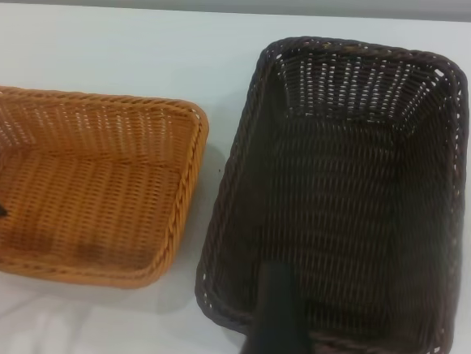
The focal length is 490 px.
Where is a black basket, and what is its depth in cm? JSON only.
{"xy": [341, 192], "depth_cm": 51.8}
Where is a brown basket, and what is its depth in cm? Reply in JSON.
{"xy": [91, 192], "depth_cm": 57.2}
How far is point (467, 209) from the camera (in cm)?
50.8
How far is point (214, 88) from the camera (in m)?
0.636
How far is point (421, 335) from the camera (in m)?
0.372
